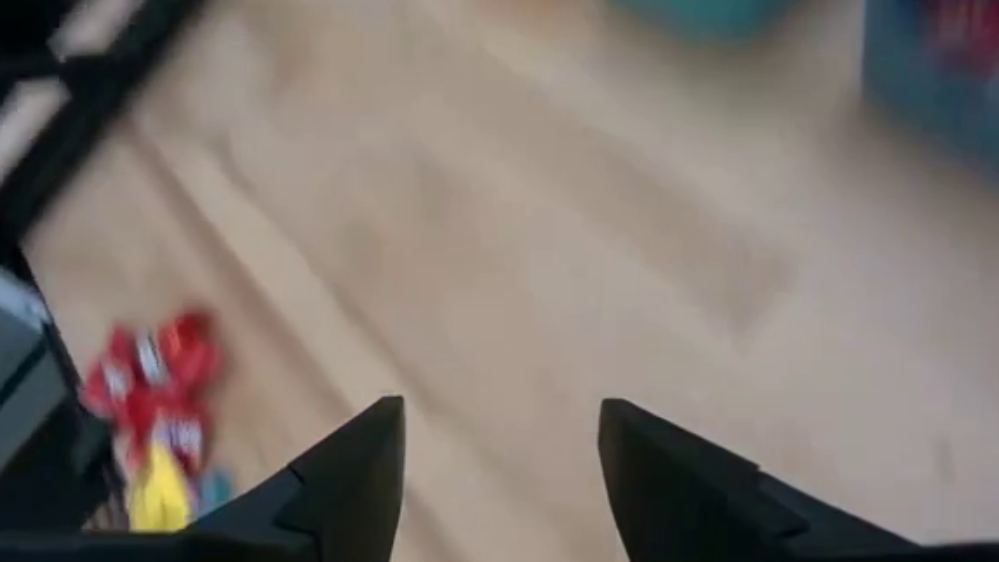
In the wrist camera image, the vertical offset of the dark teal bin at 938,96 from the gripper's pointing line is 60 mm up.
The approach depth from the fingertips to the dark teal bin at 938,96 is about 154 mm.
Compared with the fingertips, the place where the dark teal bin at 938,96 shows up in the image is higher.
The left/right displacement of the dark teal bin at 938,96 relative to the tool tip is 192 mm right.
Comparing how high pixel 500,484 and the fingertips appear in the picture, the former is lower.
